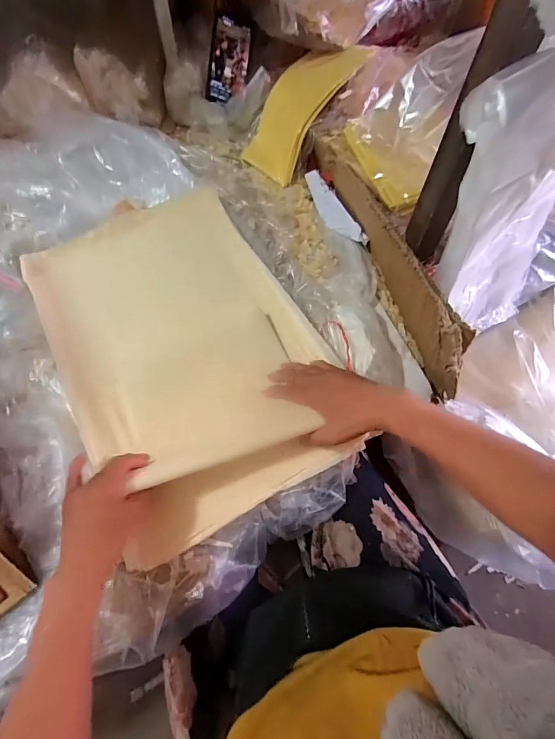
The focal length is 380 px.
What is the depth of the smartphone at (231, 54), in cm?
71.9
